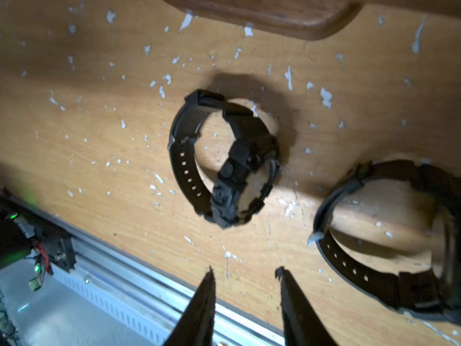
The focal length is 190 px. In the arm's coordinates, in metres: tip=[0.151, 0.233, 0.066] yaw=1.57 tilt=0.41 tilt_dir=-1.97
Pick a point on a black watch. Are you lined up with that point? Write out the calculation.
Black watch: at (228, 207)
Where the gripper would land: (273, 217)
Offset right in the picture ~ -0.013 m
Offset up in the picture ~ 0.030 m
Picture right, in the arm's axes = (cos(yaw), sin(yaw)) = (cos(1.57), sin(1.57)) = (0.001, 1.000)
Picture up, in the arm's axes = (-sin(yaw), cos(yaw)) = (-1.000, 0.001)
Move = offset right * picture right + offset up * picture up = -0.013 * (0.001, 1.000) + 0.030 * (-1.000, 0.001) = (-0.030, -0.013) m
Goal = tip + move = (0.151, 0.233) + (-0.030, -0.013) = (0.121, 0.220) m
Length of the move = sqrt((-0.030)**2 + (-0.013)**2) = 0.033 m
Lined up (within 0.02 m)? 0.033 >= 0.02, so no
